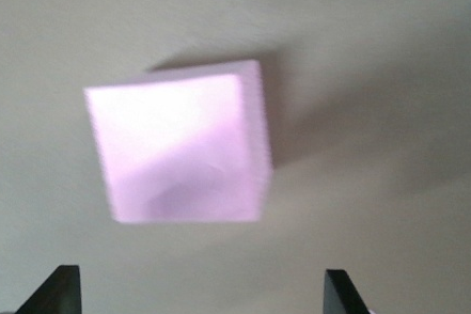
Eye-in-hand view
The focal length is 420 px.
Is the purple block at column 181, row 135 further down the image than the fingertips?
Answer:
no
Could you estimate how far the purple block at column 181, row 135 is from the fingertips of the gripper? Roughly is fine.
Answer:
6 cm
